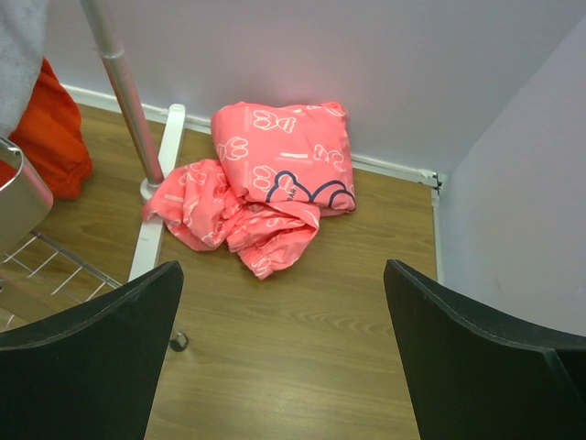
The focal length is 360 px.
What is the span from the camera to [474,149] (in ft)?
2.105

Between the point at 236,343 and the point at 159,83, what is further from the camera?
the point at 159,83

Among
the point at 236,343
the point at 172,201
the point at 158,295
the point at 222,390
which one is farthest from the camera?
the point at 172,201

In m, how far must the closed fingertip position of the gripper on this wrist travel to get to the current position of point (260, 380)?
0.367

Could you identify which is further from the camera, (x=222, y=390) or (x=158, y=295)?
(x=222, y=390)

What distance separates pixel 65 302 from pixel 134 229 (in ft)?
0.432

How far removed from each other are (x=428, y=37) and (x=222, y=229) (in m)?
0.397

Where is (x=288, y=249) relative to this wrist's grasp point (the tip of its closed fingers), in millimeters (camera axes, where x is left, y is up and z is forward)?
(3, -19, 346)

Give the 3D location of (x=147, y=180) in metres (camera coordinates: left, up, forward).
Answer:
(0.218, 0.062, 0.529)

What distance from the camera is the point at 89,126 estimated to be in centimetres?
62.3

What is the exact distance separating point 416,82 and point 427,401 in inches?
21.77

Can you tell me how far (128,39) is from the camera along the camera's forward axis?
567mm

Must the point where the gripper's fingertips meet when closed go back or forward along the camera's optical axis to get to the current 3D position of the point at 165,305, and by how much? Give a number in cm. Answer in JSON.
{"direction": "back", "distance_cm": 1.9}

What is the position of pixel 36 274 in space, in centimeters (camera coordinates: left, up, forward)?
(35.1, -7.1, 48.0)

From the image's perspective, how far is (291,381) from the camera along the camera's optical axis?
18.44 inches

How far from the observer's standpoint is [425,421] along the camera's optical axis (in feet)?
0.344

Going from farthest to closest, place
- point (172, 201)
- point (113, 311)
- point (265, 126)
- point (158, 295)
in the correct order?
point (265, 126), point (172, 201), point (158, 295), point (113, 311)

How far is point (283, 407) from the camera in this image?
45.1 centimetres

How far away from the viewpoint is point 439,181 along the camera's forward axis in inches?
28.34

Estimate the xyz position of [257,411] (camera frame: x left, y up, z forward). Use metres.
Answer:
(0.047, -0.235, 0.444)

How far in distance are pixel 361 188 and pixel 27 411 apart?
24.50 inches

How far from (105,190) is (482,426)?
605 millimetres

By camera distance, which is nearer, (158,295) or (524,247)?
(158,295)

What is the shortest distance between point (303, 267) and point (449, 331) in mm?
471

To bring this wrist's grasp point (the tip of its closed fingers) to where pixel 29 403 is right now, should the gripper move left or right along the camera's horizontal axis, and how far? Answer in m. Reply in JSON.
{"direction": "left", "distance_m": 0.043}

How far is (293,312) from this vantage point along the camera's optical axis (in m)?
0.516

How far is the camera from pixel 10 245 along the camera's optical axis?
0.150 metres
